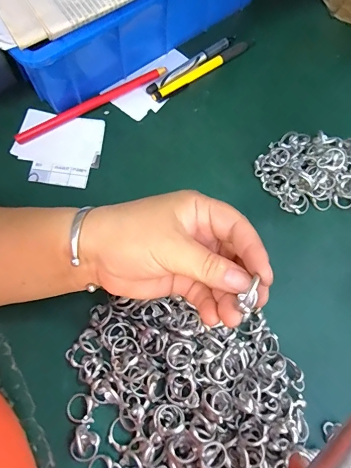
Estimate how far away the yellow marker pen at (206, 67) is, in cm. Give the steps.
Edges: (153, 99), (248, 43)
True size across the view ≈ 11.9 cm
Apparent size = √((248 − 153)² + (99 − 43)²) = 110 px
Focal length ≈ 360 px
Distance = focal length × true size ÷ apparent size = 360 × 11.9 ÷ 110 = 38.9 cm
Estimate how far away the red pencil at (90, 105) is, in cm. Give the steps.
Edges: (15, 141), (166, 68)
True size across the view ≈ 17.0 cm
Apparent size = √((166 − 15)² + (141 − 68)²) = 168 px
Distance = focal length × true size ÷ apparent size = 360 × 17.0 ÷ 168 = 36.4 cm
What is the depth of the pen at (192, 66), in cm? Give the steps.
Edges: (146, 91), (235, 37)
True size across the view ≈ 11.3 cm
Apparent size = √((235 − 146)² + (91 − 37)²) = 104 px
Distance = focal length × true size ÷ apparent size = 360 × 11.3 ÷ 104 = 39.1 cm
